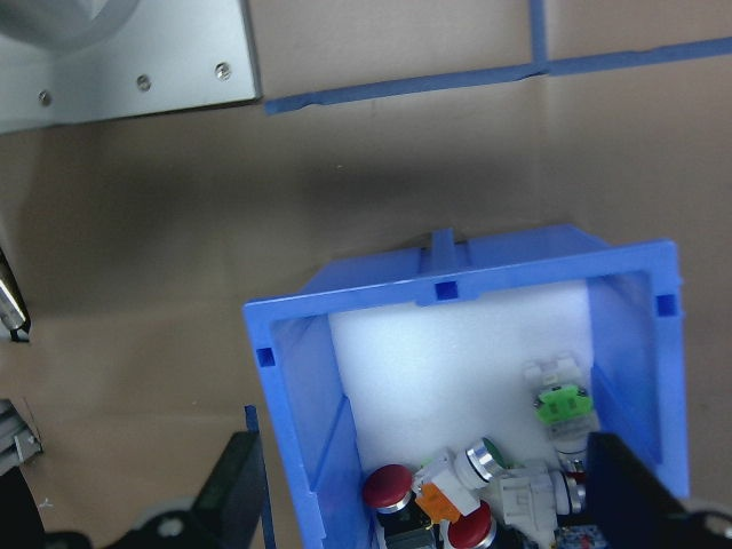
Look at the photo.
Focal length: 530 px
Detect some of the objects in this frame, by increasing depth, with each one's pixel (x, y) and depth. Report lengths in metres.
1. blue plastic bin: [637, 370]; 0.271 m
2. green terminal connector: [557, 404]; 0.340 m
3. orange plastic part: [431, 501]; 0.367 m
4. silver metal plate: [180, 54]; 0.369 m
5. red push button: [389, 485]; 0.377 m

